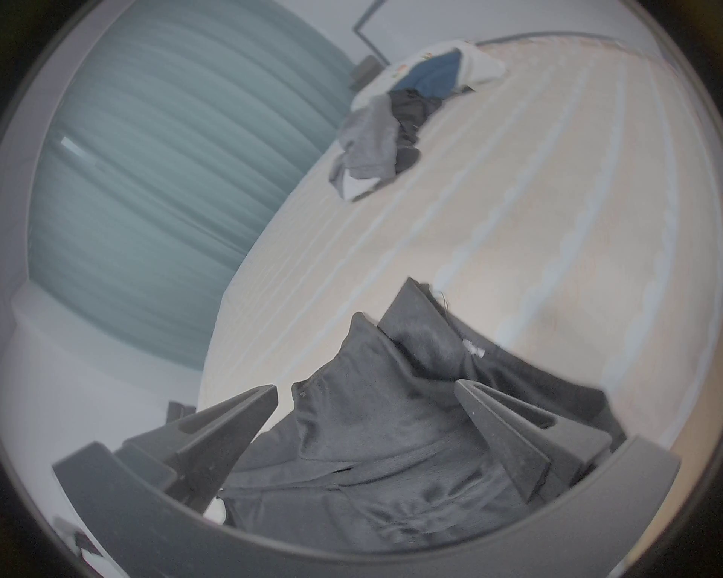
[request] Under 87cm from the camera, the point at <196, 386>?
A. Yes
B. No
[reply] B
[request] Say the depth of the point at <257, 156>.
A. 108.7cm
B. 61.6cm
[reply] A
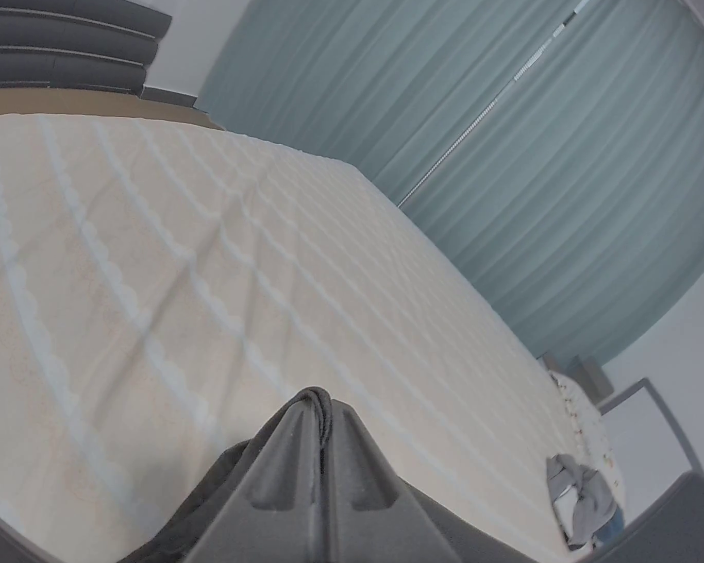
[request] Under 20cm from the camera, the point at <228, 163>?
A. Yes
B. No
[reply] B
[request] Say the depth of the point at <127, 254>.
A. 70.1cm
B. 133.3cm
C. 19.4cm
D. 36.9cm
[reply] C
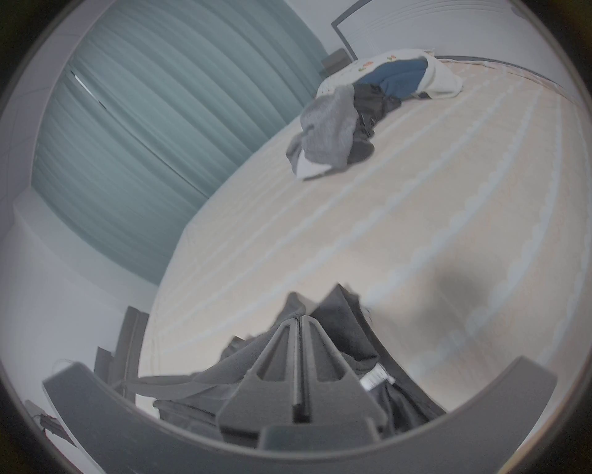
[request] Under 80cm from the camera, the point at <228, 148>?
A. Yes
B. No
[reply] B
[request] Say the depth of the point at <258, 241>.
A. 32.5cm
B. 15.4cm
C. 10.6cm
D. 22.4cm
[reply] A
